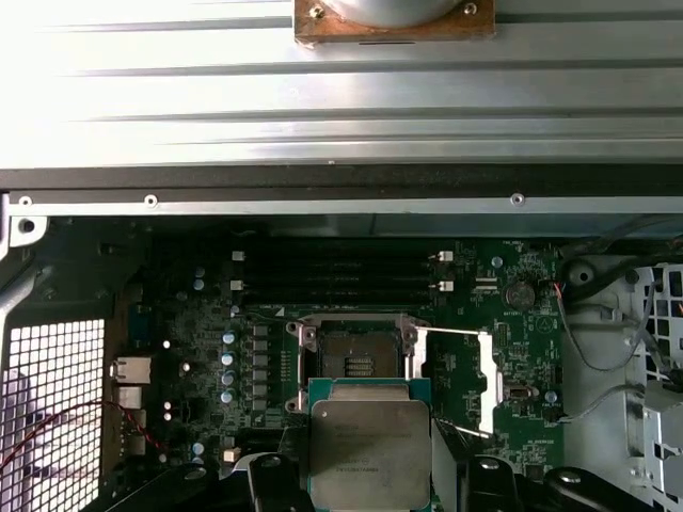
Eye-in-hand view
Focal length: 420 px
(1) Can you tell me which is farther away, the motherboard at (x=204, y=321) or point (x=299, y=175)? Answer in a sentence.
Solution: Of the two, the motherboard at (x=204, y=321) and point (x=299, y=175), the farther is the motherboard at (x=204, y=321).
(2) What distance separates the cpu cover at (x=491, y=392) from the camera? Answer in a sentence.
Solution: In this image, the depth of the cpu cover at (x=491, y=392) is roughly 243 mm.
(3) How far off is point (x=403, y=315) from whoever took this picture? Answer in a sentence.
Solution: The z-distance from the camera to point (x=403, y=315) is 299 mm.
